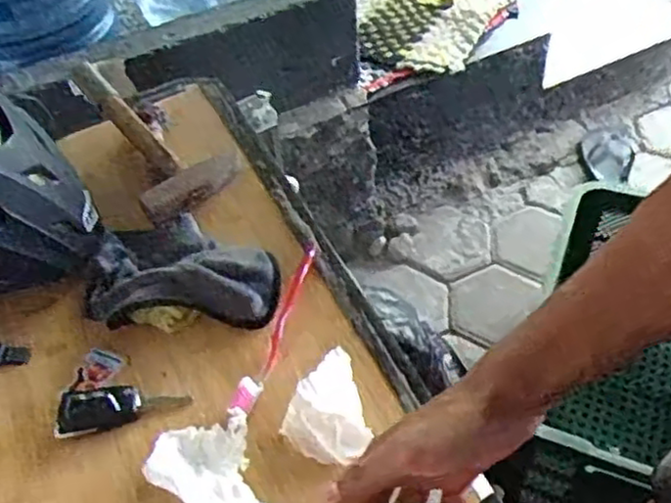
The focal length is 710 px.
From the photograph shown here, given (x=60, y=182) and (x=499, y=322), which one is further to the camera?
(x=499, y=322)

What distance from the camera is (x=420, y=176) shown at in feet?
5.593

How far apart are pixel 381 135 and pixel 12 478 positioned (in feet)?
3.823

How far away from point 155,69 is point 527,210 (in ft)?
3.060

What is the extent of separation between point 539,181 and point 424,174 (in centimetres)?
28.4

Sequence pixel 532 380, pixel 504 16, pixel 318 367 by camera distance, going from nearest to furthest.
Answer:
pixel 532 380 → pixel 318 367 → pixel 504 16

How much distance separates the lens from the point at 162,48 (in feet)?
3.719

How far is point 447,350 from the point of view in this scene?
1.089m

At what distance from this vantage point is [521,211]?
5.506 ft

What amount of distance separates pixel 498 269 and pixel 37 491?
3.866 ft

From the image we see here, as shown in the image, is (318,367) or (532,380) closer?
(532,380)

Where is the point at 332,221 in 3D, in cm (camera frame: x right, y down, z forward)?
(-0.7, -6.4, 152.6)

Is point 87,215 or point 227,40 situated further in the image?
point 227,40

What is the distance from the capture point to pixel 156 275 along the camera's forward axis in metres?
0.642

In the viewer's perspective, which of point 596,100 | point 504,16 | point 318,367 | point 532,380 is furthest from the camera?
point 596,100

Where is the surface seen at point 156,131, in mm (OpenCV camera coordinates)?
(-202, -136, 804)

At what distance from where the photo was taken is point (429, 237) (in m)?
1.645

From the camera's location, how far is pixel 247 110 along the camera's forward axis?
0.974 m

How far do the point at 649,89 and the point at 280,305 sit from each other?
1586 millimetres

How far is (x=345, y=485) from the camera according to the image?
0.405 m

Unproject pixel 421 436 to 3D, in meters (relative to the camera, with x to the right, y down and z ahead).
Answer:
(0.049, 0.106, 0.407)

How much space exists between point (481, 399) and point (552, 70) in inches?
58.12

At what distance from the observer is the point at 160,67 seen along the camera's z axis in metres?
1.160
